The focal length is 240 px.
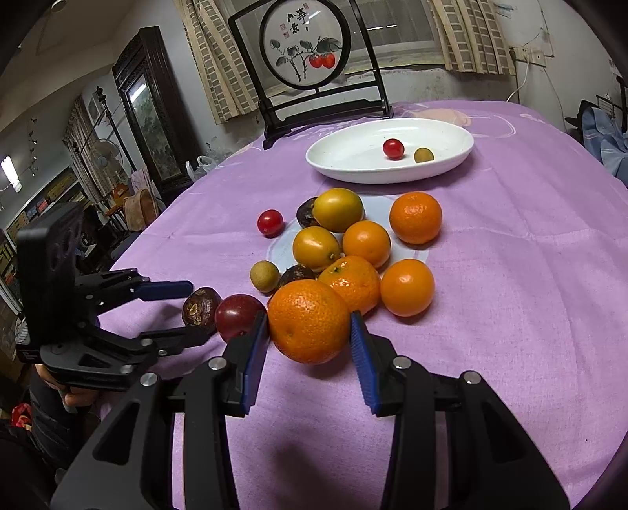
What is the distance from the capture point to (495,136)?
0.289 metres

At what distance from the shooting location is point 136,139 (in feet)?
4.687

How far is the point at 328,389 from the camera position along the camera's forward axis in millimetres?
124

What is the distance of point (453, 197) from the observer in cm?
21.7

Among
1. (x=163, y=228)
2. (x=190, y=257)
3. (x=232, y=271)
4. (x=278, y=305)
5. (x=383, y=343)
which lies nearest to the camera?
(x=383, y=343)

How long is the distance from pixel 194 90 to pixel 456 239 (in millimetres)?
1802

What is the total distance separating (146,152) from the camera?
1486 millimetres

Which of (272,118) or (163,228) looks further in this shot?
(272,118)

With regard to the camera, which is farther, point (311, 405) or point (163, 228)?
point (163, 228)

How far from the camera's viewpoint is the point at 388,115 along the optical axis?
477mm

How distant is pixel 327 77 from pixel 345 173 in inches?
16.61

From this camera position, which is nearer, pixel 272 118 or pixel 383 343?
pixel 383 343

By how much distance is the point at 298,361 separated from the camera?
114mm

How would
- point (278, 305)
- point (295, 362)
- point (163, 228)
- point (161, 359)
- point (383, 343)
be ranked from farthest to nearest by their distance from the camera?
1. point (163, 228)
2. point (161, 359)
3. point (295, 362)
4. point (278, 305)
5. point (383, 343)

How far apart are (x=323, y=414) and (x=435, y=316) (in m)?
0.090

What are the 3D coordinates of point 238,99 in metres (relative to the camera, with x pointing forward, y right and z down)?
(1.094, -0.407, -0.874)

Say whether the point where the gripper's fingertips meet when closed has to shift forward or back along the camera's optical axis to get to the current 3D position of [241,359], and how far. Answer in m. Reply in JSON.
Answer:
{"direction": "back", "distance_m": 0.051}

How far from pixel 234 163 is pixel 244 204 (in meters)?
0.277

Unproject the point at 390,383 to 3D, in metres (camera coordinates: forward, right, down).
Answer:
(0.069, 0.026, 0.042)

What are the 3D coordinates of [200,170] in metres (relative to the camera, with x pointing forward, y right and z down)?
(1.236, -0.643, -0.497)

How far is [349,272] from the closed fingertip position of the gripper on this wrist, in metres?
0.040

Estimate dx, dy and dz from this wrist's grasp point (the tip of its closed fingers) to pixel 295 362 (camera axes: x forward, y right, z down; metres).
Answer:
(0.015, -0.011, 0.032)

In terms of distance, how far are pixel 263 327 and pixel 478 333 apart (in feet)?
0.405

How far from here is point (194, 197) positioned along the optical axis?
0.470m

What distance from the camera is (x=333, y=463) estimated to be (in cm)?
8.6

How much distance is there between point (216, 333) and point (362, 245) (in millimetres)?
136

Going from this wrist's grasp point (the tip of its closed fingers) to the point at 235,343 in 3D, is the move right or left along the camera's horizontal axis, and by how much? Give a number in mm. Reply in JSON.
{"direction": "left", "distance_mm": 31}
